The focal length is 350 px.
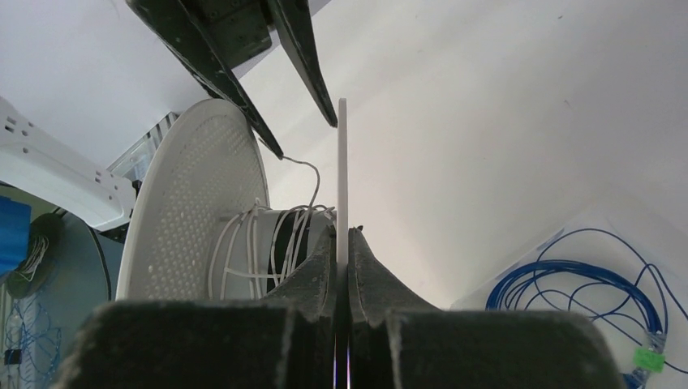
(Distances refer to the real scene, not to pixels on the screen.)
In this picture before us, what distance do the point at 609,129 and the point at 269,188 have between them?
1.509ft

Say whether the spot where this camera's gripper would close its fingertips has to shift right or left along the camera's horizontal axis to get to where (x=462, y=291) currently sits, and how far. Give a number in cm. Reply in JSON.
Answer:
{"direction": "right", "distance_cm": 13.2}

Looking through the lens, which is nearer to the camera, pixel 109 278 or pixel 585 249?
pixel 585 249

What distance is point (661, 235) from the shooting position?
0.334m

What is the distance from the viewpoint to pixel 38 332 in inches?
27.45

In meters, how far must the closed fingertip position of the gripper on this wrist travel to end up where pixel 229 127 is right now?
0.084

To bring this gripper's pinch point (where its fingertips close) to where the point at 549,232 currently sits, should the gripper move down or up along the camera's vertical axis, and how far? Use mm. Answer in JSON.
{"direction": "down", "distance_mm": 24}

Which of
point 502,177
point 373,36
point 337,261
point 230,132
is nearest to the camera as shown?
point 337,261

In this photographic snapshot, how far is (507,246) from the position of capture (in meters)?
0.390

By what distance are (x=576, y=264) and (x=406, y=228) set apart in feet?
0.609

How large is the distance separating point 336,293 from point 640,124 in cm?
44.2

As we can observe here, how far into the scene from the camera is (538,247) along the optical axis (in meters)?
0.376

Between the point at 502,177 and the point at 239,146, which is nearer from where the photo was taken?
the point at 239,146

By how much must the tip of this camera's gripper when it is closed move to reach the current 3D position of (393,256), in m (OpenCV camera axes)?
(0.060, 0.061, 0.294)

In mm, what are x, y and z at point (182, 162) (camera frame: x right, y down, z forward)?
(-62, -12, 132)

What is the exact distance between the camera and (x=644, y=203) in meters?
0.348

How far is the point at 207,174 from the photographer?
0.155 m

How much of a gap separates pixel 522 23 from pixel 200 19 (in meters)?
0.443

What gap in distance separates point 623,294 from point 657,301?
25mm

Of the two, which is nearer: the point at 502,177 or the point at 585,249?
the point at 585,249

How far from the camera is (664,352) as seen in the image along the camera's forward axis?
0.999 feet

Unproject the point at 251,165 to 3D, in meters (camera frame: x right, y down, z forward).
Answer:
(-0.058, -0.018, 0.213)

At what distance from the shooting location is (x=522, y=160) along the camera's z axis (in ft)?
1.357

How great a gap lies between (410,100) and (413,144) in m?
0.072

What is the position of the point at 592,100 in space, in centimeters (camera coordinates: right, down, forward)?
(28.5, -11.0, 40.1)

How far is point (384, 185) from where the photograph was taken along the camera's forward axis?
48.3 centimetres

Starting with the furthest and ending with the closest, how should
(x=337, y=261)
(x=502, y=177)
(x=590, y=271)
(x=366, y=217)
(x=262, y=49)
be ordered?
(x=366, y=217) > (x=502, y=177) > (x=590, y=271) > (x=262, y=49) > (x=337, y=261)
